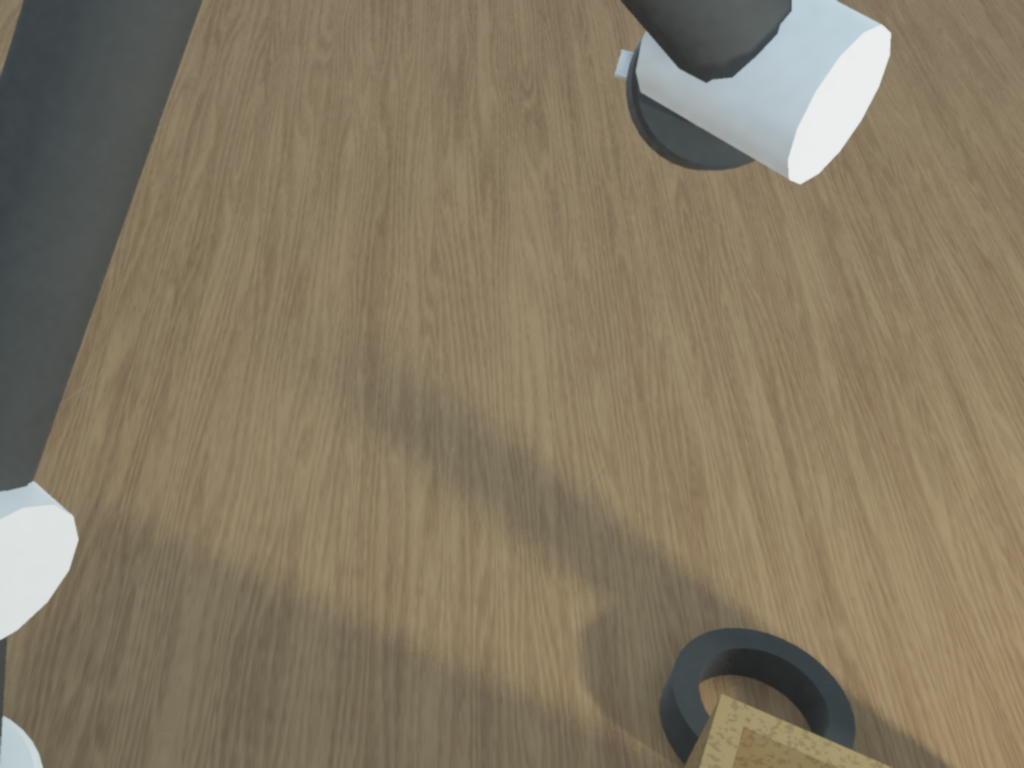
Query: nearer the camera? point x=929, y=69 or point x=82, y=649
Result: point x=82, y=649
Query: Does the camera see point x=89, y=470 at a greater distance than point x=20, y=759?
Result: yes
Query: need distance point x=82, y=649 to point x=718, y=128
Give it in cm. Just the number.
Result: 42.9
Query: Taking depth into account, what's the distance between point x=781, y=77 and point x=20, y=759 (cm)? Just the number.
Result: 44.6
